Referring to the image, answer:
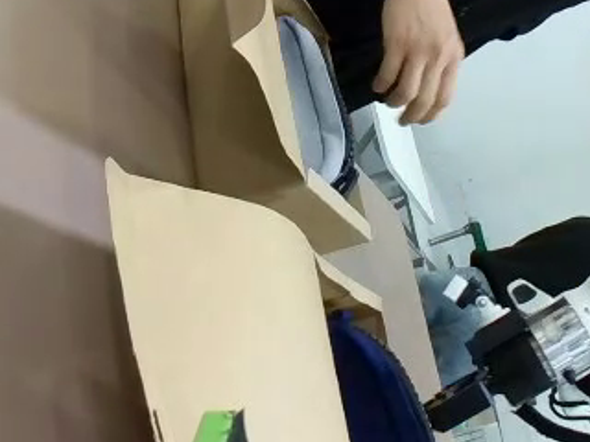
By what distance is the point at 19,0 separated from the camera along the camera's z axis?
348mm

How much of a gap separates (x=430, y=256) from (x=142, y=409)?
2.033 m

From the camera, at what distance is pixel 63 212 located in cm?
34.7

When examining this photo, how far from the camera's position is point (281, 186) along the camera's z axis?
484 millimetres

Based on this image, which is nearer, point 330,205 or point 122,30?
point 122,30

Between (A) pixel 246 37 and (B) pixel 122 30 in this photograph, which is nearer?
(A) pixel 246 37

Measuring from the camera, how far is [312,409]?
1.177 ft

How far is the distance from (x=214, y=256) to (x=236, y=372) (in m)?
0.058

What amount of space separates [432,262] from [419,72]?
5.773 ft

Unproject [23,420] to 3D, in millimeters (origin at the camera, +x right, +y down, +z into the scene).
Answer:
(-123, 86, 273)

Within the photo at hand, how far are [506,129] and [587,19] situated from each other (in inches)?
33.45

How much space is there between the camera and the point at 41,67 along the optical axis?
0.358 metres

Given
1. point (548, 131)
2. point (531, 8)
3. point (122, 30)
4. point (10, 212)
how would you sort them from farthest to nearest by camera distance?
1. point (548, 131)
2. point (531, 8)
3. point (122, 30)
4. point (10, 212)

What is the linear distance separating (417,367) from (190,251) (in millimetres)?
837

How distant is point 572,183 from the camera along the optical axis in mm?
3816

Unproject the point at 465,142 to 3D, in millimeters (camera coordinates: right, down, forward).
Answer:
(948, -446, 3658)

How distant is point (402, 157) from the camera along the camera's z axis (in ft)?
5.866

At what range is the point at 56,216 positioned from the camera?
0.339 meters

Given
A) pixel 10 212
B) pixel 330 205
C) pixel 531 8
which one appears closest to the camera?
pixel 10 212

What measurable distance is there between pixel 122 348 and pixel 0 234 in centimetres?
10.0

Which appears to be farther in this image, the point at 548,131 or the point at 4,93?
the point at 548,131

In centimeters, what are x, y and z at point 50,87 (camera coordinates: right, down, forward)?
(-14.1, -7.6, 36.2)

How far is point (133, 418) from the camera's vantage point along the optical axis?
349mm
